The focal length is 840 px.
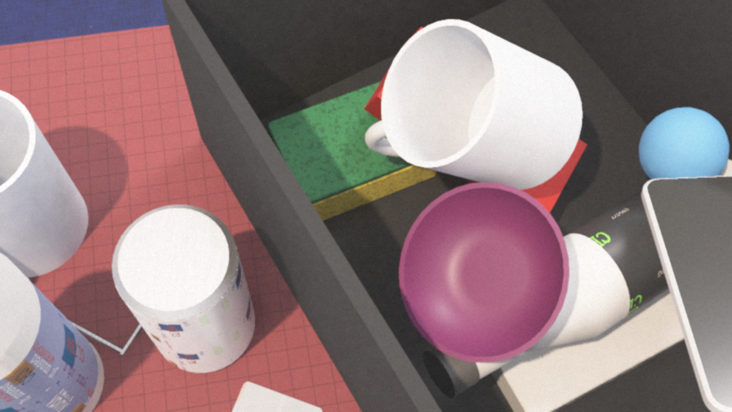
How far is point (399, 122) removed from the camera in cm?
48.2

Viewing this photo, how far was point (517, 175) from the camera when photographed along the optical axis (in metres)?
0.475

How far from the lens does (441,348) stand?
45.7 cm

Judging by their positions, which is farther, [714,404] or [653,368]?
[653,368]

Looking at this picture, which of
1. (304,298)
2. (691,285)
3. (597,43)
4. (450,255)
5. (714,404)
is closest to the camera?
(714,404)

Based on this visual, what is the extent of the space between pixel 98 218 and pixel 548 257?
31.3cm

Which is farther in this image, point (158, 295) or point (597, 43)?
point (597, 43)

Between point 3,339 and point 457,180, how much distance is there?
0.326 meters

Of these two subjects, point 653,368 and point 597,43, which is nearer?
point 653,368

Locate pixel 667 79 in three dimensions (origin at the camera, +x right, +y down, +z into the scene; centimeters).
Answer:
(20.9, -8.7, 58.2)

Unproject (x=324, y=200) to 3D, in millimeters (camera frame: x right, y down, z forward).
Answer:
(-27, -4, 557)

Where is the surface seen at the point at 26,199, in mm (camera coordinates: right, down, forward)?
(-197, -4, 488)

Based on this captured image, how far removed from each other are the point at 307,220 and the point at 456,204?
105mm

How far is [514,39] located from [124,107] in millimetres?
301

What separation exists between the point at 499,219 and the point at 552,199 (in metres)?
0.086

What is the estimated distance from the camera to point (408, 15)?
60.9 centimetres

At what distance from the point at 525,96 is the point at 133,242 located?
0.221 m

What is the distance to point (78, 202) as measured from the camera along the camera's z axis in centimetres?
56.3

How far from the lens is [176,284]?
0.439 metres

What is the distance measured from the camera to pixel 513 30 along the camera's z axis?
66.0 cm

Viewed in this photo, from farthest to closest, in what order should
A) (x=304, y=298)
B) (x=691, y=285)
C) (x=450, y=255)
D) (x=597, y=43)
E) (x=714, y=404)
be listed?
(x=597, y=43) → (x=304, y=298) → (x=450, y=255) → (x=691, y=285) → (x=714, y=404)

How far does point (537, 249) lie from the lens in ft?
1.518

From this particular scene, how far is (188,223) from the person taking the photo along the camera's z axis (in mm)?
453
